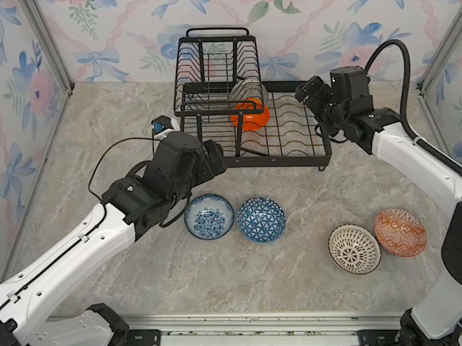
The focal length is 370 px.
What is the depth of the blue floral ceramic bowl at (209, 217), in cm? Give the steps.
True span ≈ 11.7 cm
Edge pixels: (192, 234), (226, 200)
Span in pixels = √((226 - 192)² + (234 - 200)²) = 48 px
Distance from the camera = focal length × true span / span in pixels = 370 × 11.7 / 48 = 90.2 cm
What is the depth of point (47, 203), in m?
0.967
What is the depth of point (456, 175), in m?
0.517
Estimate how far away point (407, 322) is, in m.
0.686
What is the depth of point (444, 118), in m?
1.171
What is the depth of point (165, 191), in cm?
57.2
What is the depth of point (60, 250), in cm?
46.9
